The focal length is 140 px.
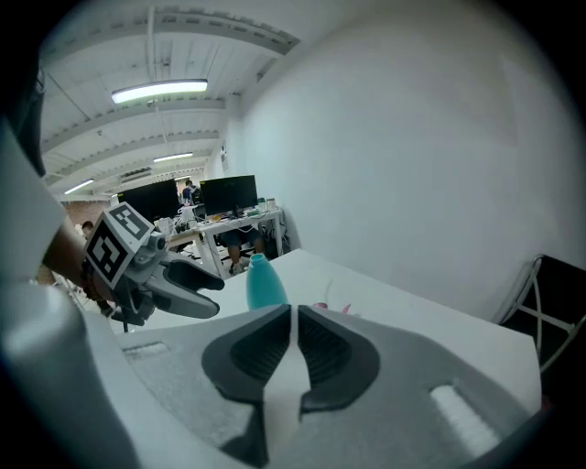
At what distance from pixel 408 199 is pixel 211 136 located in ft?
14.934

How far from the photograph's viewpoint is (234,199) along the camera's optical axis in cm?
143.7

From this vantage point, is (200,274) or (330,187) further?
(330,187)

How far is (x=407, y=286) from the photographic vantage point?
83.3cm

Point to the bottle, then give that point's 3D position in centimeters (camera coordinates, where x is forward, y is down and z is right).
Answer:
(265, 283), at (22.3, 8.2, -4.9)

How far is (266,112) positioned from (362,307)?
7.123ft

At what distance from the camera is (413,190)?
67.0 cm

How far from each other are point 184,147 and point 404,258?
5606 mm

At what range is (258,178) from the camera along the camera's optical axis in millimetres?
2030

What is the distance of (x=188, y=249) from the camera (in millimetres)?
2433

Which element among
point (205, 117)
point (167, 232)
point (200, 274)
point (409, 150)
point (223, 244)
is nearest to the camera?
point (200, 274)

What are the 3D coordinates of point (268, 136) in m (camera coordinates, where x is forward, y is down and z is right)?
(1.569, -1.274, -0.335)

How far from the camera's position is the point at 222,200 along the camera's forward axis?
53.22 inches

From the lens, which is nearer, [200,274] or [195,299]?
[195,299]

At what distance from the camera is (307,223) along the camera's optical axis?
4.985 feet

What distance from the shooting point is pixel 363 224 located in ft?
3.351

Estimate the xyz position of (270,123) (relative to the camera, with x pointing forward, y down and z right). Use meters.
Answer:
(1.456, -1.407, -0.301)

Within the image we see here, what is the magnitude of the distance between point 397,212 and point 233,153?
252.8cm
